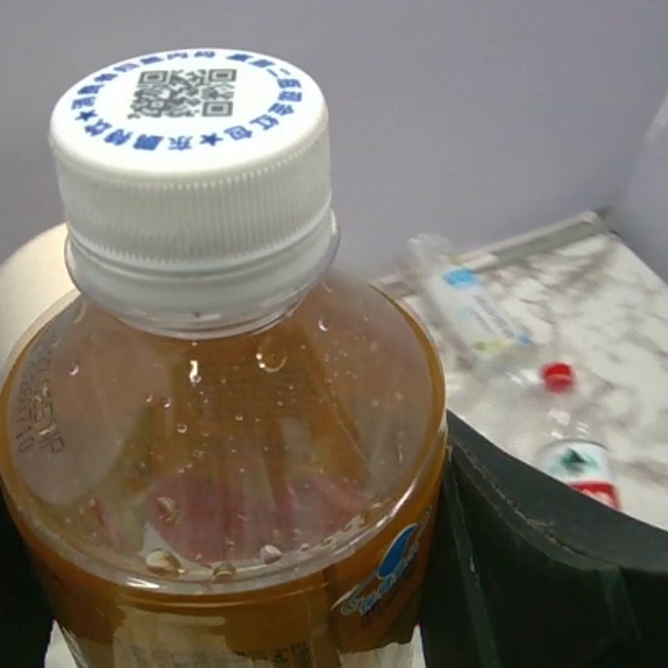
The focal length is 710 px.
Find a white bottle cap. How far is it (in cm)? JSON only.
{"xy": [189, 130], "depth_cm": 7.8}
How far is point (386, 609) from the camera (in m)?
0.100
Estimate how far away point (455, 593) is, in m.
0.100
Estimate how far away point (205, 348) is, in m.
0.092
